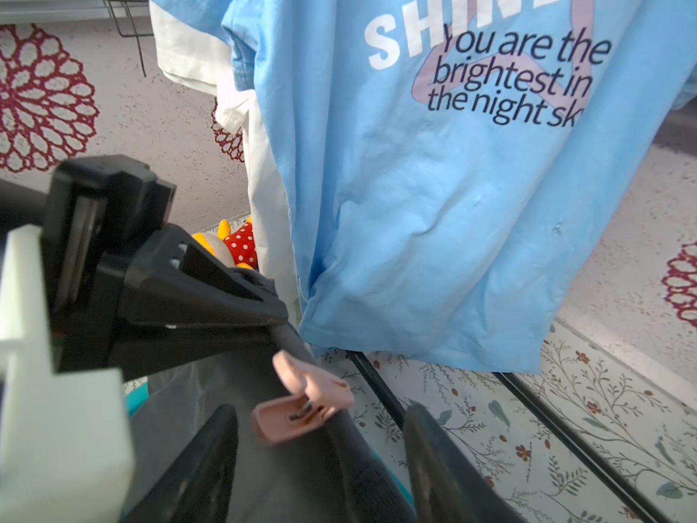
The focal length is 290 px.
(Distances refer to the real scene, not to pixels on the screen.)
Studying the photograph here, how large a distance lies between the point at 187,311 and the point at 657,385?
2.136ft

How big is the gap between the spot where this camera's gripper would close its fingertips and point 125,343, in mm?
82

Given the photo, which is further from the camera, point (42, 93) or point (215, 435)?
point (42, 93)

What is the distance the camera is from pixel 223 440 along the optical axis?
8.0 cm

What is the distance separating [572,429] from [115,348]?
20.36 inches

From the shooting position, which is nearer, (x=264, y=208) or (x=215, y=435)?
(x=215, y=435)

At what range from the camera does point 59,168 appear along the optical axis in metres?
0.085

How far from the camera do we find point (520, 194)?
293 mm

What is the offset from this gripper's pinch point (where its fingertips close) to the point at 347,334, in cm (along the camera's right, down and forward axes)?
(0.5, 4.1, 29.9)

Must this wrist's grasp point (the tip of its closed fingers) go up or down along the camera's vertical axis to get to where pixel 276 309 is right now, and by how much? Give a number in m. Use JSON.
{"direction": "up", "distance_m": 0.025}

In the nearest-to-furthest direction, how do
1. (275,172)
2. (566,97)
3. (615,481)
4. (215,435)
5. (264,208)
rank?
1. (215,435)
2. (566,97)
3. (275,172)
4. (264,208)
5. (615,481)

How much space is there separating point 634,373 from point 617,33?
46.3cm

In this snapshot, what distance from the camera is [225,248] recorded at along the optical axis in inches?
18.91

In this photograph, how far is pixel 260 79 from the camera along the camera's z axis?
194mm

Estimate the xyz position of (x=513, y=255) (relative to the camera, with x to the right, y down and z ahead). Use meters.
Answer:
(0.188, -0.007, 0.356)

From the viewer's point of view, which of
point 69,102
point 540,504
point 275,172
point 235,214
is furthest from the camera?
point 235,214

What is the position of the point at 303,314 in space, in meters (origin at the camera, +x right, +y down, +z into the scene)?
(-0.063, 0.067, 0.393)

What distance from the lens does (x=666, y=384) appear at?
0.479 meters

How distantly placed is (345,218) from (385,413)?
0.249 m

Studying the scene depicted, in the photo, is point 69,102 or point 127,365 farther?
point 69,102

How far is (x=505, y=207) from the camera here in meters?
0.303

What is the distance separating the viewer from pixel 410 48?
229 mm

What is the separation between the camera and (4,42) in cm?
33.3

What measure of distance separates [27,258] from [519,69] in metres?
0.310

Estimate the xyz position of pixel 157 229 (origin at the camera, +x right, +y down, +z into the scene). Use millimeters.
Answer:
(-97, -15, 139)

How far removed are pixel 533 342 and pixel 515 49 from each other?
334 millimetres

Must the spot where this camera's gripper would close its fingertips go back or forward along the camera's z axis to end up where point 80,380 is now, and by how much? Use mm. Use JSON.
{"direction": "back", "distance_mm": 44}
